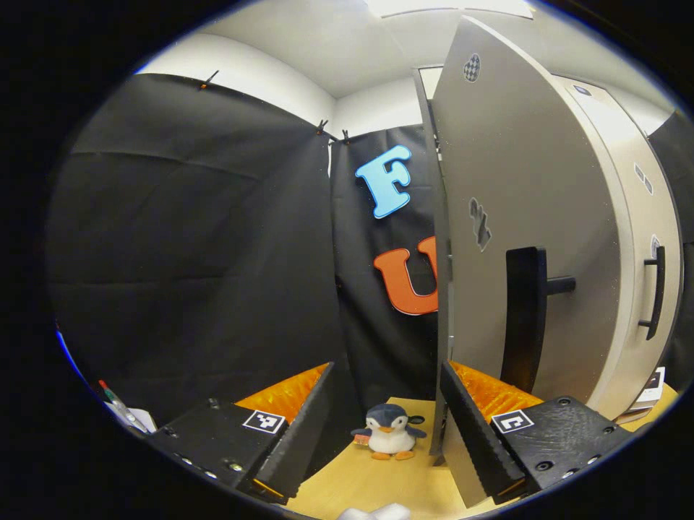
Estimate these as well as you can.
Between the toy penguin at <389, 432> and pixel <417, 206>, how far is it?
Around 87.1 cm, point to point.
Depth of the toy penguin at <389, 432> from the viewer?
40.7 cm, roughly.
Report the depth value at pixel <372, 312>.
96.3 cm, roughly.
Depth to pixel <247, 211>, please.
Around 68.9 cm.
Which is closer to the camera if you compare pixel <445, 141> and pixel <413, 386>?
That would be pixel <445, 141>.
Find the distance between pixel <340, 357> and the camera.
97.3 cm or so.
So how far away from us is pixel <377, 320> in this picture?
Pixel <377, 320> sits about 95.7 cm away.
